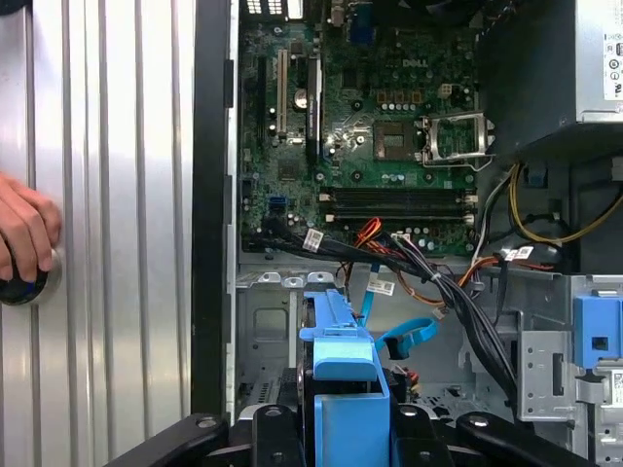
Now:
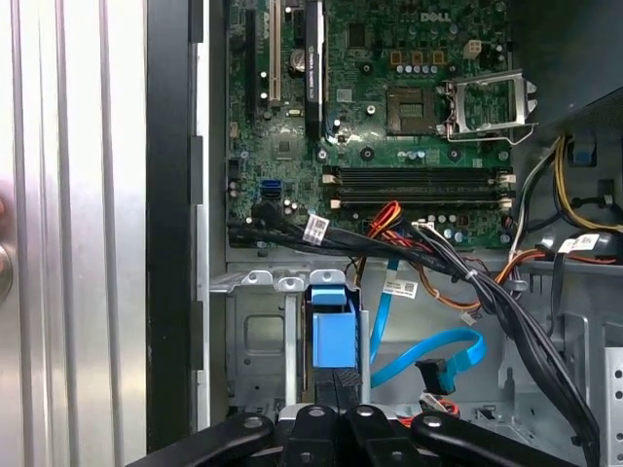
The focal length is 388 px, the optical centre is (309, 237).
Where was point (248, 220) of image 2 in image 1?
[258, 230]
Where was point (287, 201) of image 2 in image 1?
[290, 215]
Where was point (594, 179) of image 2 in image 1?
[545, 199]
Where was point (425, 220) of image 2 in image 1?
[403, 232]
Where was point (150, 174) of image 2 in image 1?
[195, 203]
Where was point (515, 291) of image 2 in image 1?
[474, 290]
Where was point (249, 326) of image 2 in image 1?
[257, 317]
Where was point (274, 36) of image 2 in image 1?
[282, 79]
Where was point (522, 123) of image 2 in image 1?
[483, 154]
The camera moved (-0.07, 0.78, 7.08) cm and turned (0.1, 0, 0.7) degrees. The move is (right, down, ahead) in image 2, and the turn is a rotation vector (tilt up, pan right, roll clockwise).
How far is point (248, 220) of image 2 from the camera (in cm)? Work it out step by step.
Match in image 1: (258, 230)
Lens distortion: small
Without the rotation = (258, 230) rotated by (-0.1, 0, -0.7) degrees = (258, 231)
Shift in y = 231 - 220 = 11 px
Pixels from centre = 231 - 237 = -6 px
Depth = (focal length × move down - pixels from centre × move ahead) / shift = (388 × 0.78 - (-6) × 7.08) / 11 = (302.64 - (-42.48)) / 11 = 345.12 / 11 = 31.4 cm
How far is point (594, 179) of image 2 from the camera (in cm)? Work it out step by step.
Match in image 1: (545, 199)
Lens distortion: small
Without the rotation = (545, 199) rotated by (-0.1, 0, -0.7) degrees = (544, 197)
Shift in x = 544 - 594 = -50 px
Pixels from centre = 544 - 309 = 235 px
Depth = (focal length × move right - pixels from centre × move ahead) / shift = (388 × (-0.07) - 235 × 7.08) / (-50) = (-27.16 - 1663.8) / (-50) = -1690.96 / (-50) = 33.8 cm
